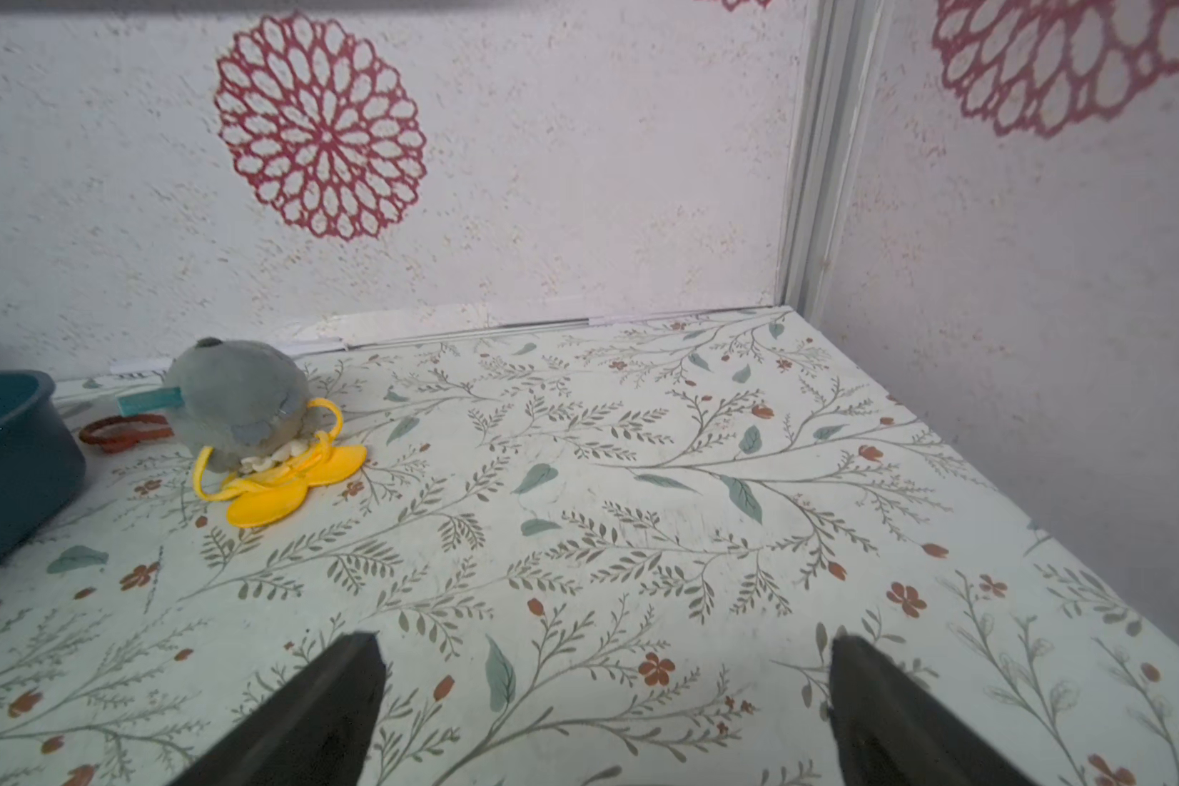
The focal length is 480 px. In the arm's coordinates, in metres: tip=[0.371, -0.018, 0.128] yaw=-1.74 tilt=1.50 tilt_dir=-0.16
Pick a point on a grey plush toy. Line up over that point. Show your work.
Grey plush toy: at (239, 396)
Spot straight below the gripper: below the image
Offset right in the image ≈ -0.227 m
Offset up in the image ≈ 0.194 m
Image right, in the arm's axes = (cos(yaw), sin(yaw)) = (cos(-1.74), sin(-1.74)) = (-0.168, -0.986)
Image up, in the arm's axes = (-sin(yaw), cos(yaw)) = (0.986, -0.168)
Move = offset right × image right + offset up × image up = -0.227 × (-0.168, -0.986) + 0.194 × (0.986, -0.168) = (0.229, 0.191) m
Target = tip + move = (0.371, -0.018) + (0.229, 0.191) = (0.600, 0.173) m
Length of the move = √(0.229² + 0.191²) = 0.298 m
Lined up before the move (within 0.02 m)? 0.298 ≥ 0.02, so no
